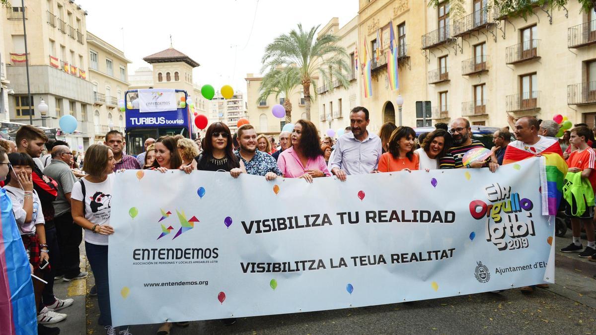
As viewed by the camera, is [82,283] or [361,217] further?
[82,283]

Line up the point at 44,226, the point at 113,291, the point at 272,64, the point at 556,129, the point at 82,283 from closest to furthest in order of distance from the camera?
the point at 113,291 → the point at 44,226 → the point at 82,283 → the point at 556,129 → the point at 272,64

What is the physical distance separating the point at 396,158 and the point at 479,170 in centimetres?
87

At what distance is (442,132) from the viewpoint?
4.98 meters

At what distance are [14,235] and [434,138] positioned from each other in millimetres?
4068

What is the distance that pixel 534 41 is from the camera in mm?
21328

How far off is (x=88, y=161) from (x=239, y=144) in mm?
1556

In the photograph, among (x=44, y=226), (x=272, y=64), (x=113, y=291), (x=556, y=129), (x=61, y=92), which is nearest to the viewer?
(x=113, y=291)

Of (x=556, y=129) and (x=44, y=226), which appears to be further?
(x=556, y=129)

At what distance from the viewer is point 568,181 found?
652 centimetres

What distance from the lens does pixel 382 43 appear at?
34.9 meters

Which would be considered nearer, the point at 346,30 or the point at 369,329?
the point at 369,329

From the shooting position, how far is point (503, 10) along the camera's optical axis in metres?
9.82

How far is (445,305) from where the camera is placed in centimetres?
444

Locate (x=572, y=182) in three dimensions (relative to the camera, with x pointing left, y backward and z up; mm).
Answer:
(-3931, -6406, -213)

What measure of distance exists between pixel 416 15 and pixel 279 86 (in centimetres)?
1121

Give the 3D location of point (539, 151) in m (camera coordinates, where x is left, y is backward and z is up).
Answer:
(-2.73, -5.06, 0.19)

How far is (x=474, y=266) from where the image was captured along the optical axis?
4465 mm

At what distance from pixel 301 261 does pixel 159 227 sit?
4.24 ft

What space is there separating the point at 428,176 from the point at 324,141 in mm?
6988

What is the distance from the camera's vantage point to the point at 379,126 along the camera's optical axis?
35375mm

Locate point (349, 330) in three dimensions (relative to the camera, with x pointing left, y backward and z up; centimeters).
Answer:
(-45, -389, -142)

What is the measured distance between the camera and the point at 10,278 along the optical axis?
250 cm
